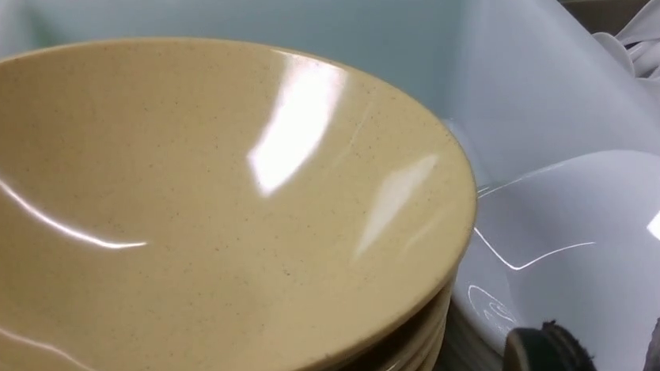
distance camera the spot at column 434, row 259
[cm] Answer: 21.9 centimetres
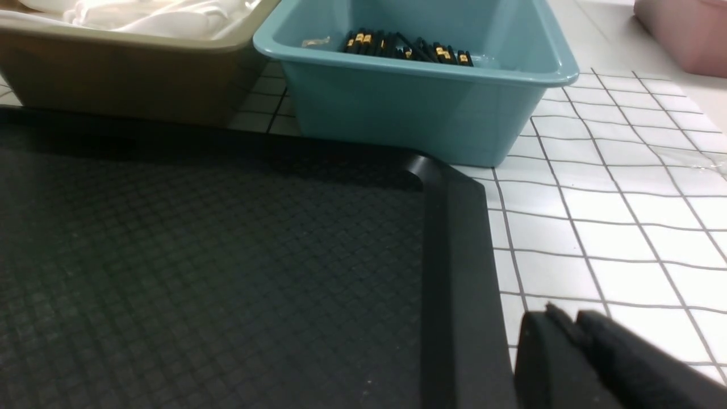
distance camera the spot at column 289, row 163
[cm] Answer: 38.5 centimetres
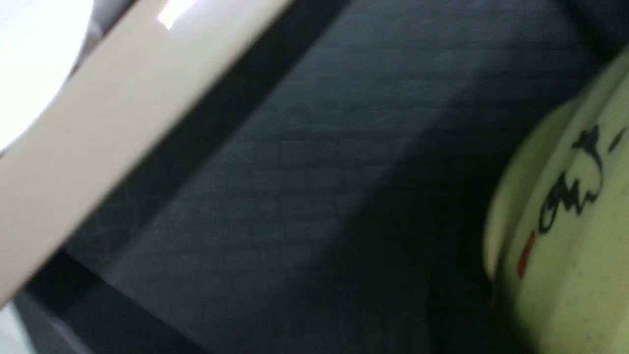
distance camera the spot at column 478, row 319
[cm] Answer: 8.5 centimetres
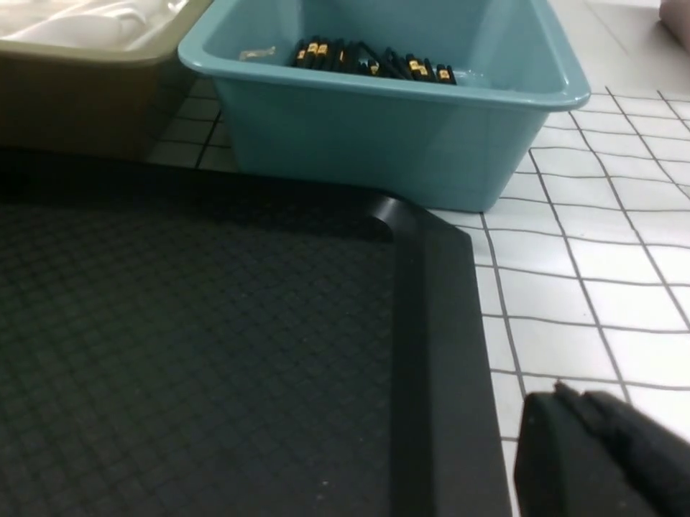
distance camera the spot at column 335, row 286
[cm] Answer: 33.9 centimetres
